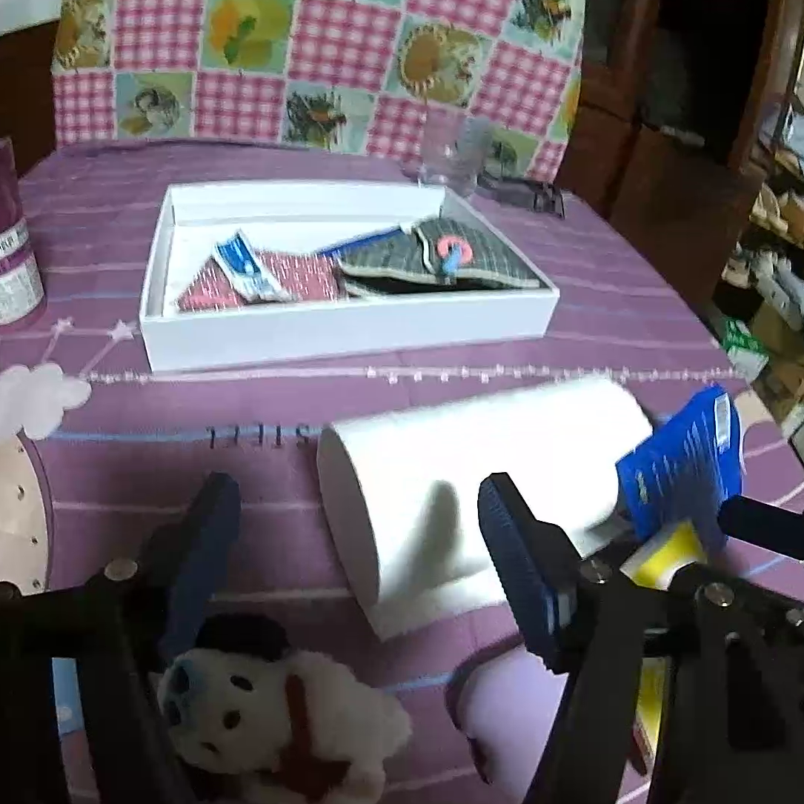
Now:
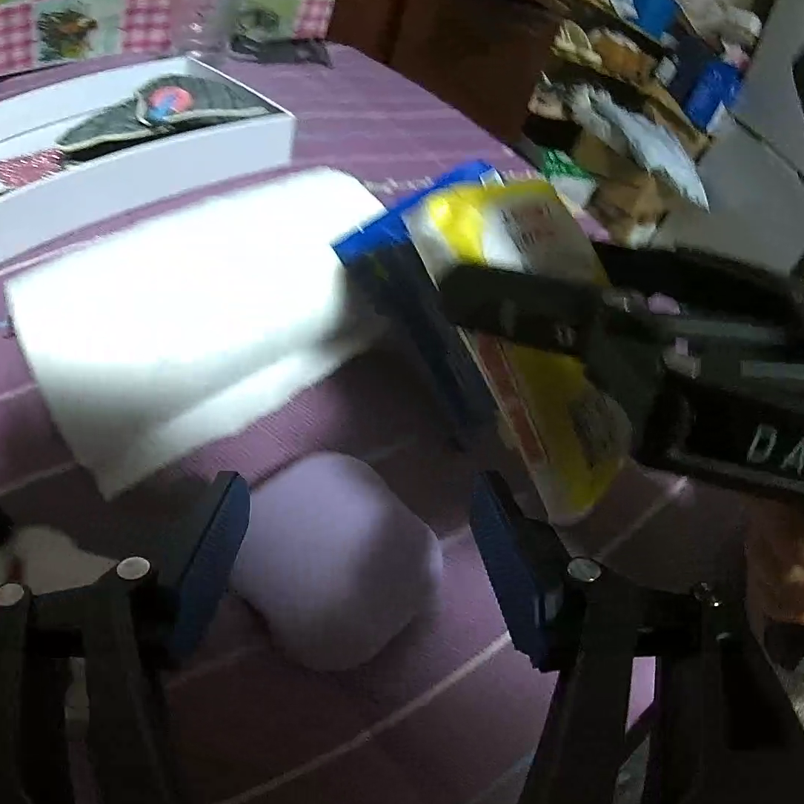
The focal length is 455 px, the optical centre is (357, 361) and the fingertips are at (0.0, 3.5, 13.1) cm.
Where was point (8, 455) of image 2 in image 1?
[269, 564]
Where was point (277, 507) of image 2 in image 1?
[509, 682]
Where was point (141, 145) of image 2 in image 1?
[428, 294]
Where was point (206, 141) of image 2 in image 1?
[486, 304]
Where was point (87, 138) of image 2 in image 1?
[372, 266]
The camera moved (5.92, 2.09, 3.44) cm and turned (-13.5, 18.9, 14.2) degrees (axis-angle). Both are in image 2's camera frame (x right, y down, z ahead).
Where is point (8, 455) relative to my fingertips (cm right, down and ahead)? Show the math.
Match in image 1: (269, 564)
Lens distortion: too large to triangulate
Depth ≈ 13.5 cm
Right of the camera ≈ -13.5 cm
Down from the camera ≈ 3.6 cm
From the fingertips = (right, down, depth) - fingertips = (-13.5, 3.6, 13.5) - (0.0, 3.5, 13.1) = (-13.5, 0.1, 0.4) cm
Would the fingertips close on that exact spot? no
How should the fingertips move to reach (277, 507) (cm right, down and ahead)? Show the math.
Match in image 1: (509, 682)
Lens distortion: too large to triangulate
Depth ≈ 13.2 cm
Right of the camera ≈ -2.4 cm
Down from the camera ≈ 4.5 cm
From the fingertips = (right, down, depth) - fingertips = (-2.4, 4.5, 13.2) - (0.0, 3.5, 13.1) = (-2.4, 1.0, 0.1) cm
Would the fingertips close on that exact spot? maybe
